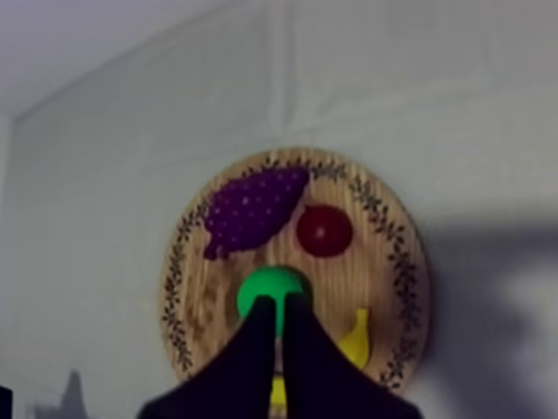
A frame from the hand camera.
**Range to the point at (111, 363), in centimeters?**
The camera sees the point at (111, 363) at a depth of 52.7 centimeters.

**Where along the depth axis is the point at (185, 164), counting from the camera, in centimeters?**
Along the camera's viewing axis, the point at (185, 164) is 52.7 centimeters out.

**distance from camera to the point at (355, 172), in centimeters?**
The distance between the lens and the point at (355, 172) is 39.6 centimeters.

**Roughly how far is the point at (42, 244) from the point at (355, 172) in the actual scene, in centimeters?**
A straight line from the point at (42, 244) to the point at (355, 172) would be 56.1 centimeters long.

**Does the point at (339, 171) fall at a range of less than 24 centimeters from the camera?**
no

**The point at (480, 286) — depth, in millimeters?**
The camera is separated from the point at (480, 286) by 331 millimeters.

